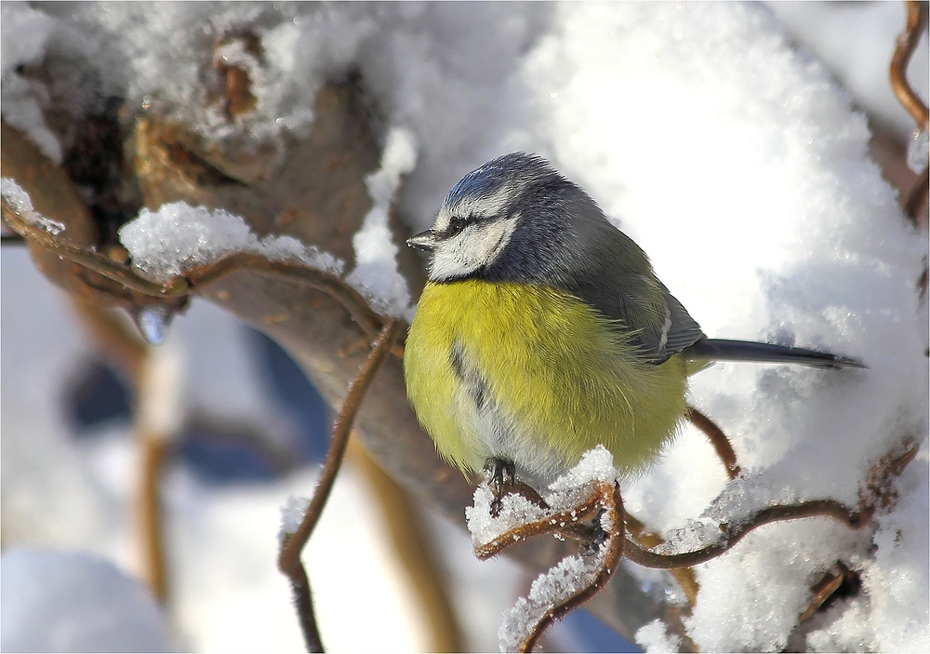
Query: Tell me how far into the scene the blue tit at (552, 331) sits, measured from the camera.
Result: Around 20.4 centimetres.
Query: How far is the point at (790, 296) from me, looking through this camera?
Result: I'd estimate 21.0 centimetres.
Query: How far do you reckon the blue tit at (552, 331) is from the point at (874, 42)?
Result: About 11.8 centimetres, straight-line.
Query: Give the depth of the point at (874, 42) relative to the camera.
Result: Estimated at 25.6 centimetres.
Query: At what distance from the camera does the point at (817, 182) appear?
Result: It's roughly 22.0 centimetres from the lens.
Query: Depth to the point at (265, 113), please.
Result: Depth: 21.6 centimetres.
Query: Straight-line distance, the point at (790, 296) to the point at (265, 113)?
Result: Best guess: 11.0 centimetres.
